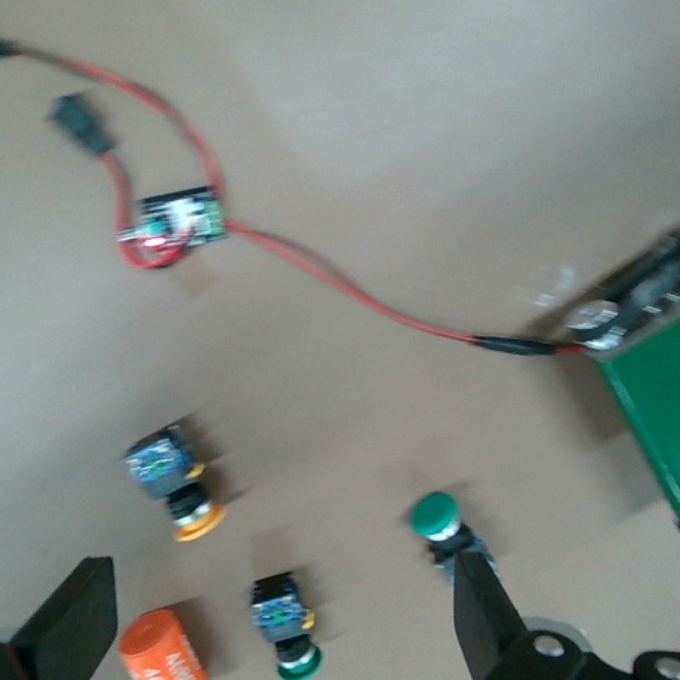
Prompt: how much further forward from the gripper tips to the orange cylinder
Options: 51 cm | 215 cm | 105 cm | 25 cm
Response: 25 cm

Prompt: In the gripper's frame of reference, is the orange cylinder up or down from the jaws' axis, and how much?
Options: 19 cm down | 19 cm up
Response: 19 cm down

Prompt: How far across, left or right, is the orange cylinder from the jaws?
Options: 11 cm to the right | 11 cm to the left
Response: 11 cm to the left

